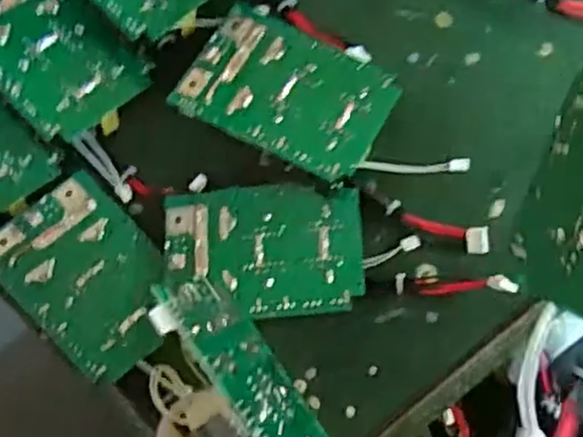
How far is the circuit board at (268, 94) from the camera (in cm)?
59.0
